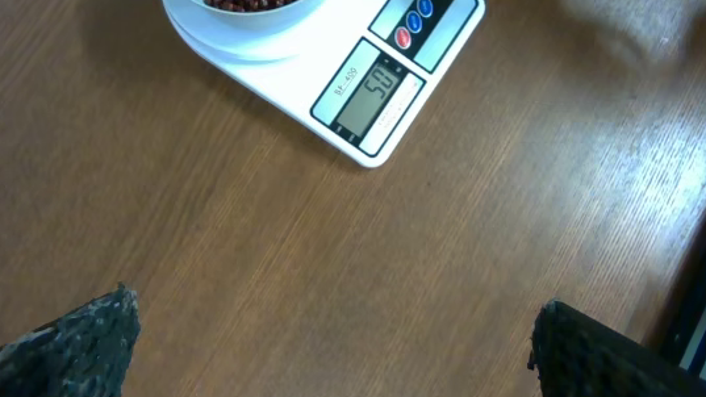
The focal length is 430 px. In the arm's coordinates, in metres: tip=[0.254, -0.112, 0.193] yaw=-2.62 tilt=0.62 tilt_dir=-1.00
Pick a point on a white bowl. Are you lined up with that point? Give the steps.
White bowl: pixel (276, 19)
Spot straight below the gripper: (350, 266)
Offset right in the image: about -0.043 m
Offset up in the image: about 0.146 m
Image right, in the arm's axes = (cos(yaw), sin(yaw)) = (cos(-2.62), sin(-2.62)) = (-0.867, -0.498)
Image up, in the arm's axes = (-sin(yaw), cos(yaw)) = (0.498, -0.867)
Move = offset right * image right + offset up * image up = -0.043 * (-0.867, -0.498) + 0.146 * (0.498, -0.867) = (0.110, -0.105) m
Goal = tip + move = (0.254, -0.112) + (0.110, -0.105) = (0.364, -0.217) m
Distance to move = sqrt(0.110^2 + (-0.105)^2) = 0.152 m
Lined up (within 0.02 m)? 0.152 >= 0.02, so no
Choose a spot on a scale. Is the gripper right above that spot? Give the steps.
Scale: pixel (349, 69)
Spot straight below the gripper: (350, 266)
Offset right in the image: about -0.001 m
Offset up in the image: about 0.135 m
Image right, in the arm's axes = (cos(yaw), sin(yaw)) = (cos(-2.62), sin(-2.62)) = (-0.867, -0.498)
Image up, in the arm's axes = (-sin(yaw), cos(yaw)) = (0.498, -0.867)
Move = offset right * image right + offset up * image up = -0.001 * (-0.867, -0.498) + 0.135 * (0.498, -0.867) = (0.068, -0.117) m
Goal = tip + move = (0.254, -0.112) + (0.068, -0.117) = (0.322, -0.229) m
Distance to move = sqrt(0.068^2 + (-0.117)^2) = 0.135 m
Lined up (within 0.02 m)? 0.135 >= 0.02, so no
